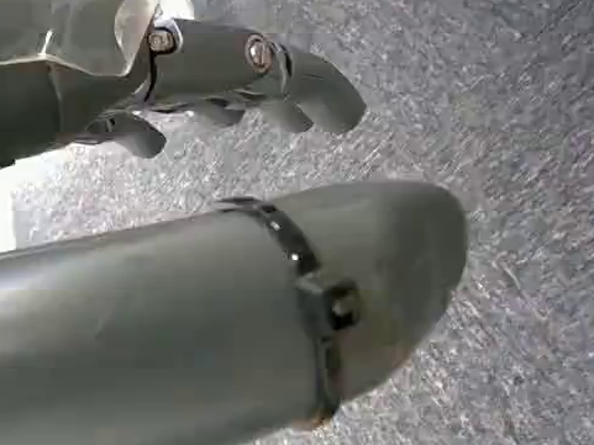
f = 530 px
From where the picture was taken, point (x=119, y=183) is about 126 cm away.
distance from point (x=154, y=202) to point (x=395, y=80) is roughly 58 cm
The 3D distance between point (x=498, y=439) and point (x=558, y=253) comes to 22 cm.
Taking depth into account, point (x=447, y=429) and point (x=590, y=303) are 21 cm apart.
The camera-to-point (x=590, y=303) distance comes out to 59 cm.
